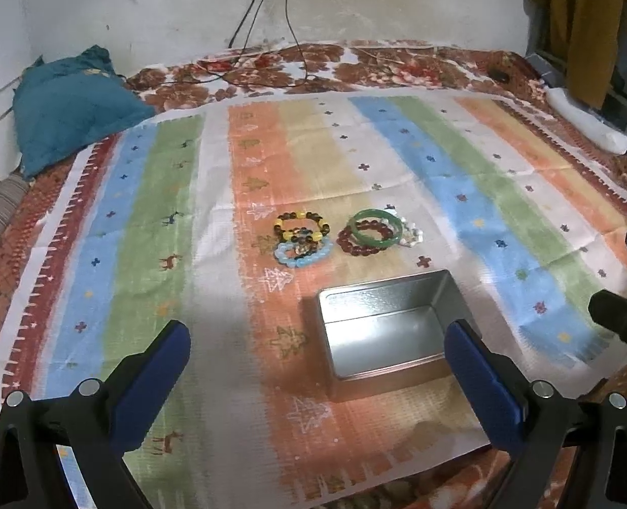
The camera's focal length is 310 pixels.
| farther item, pixel column 300, row 220 vs pixel column 412, row 425 | pixel column 300, row 220 |
| distance from camera to pixel column 536, row 30 | 871mm |
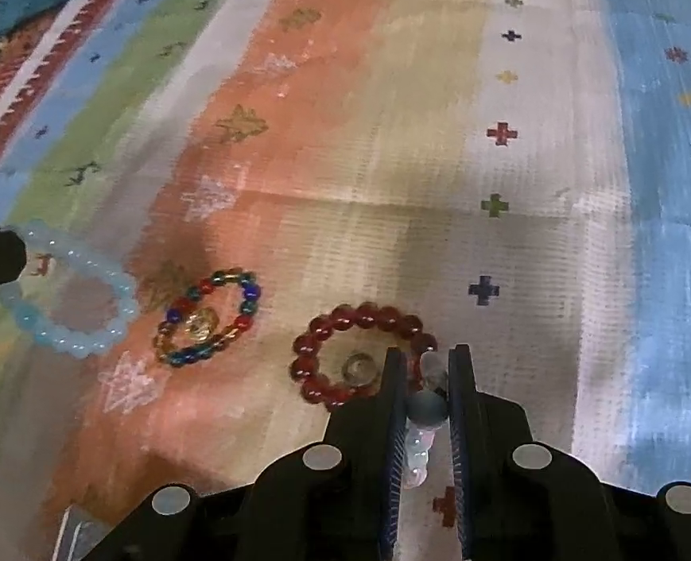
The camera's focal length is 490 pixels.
| distance from camera to pixel column 67, row 494 | 239mm |
